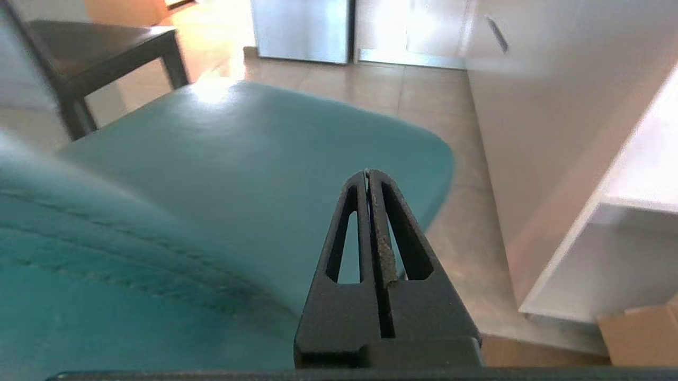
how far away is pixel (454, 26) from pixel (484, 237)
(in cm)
About 151.7 centimeters apart.
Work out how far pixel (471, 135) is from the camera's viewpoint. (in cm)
Close to 164.4 centimeters.
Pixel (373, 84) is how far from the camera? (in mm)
I'd say 2080 millimeters.
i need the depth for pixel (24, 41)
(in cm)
About 55.8 centimeters.
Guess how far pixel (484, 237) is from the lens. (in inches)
Depth: 44.9 inches.
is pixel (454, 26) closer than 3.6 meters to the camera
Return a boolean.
true
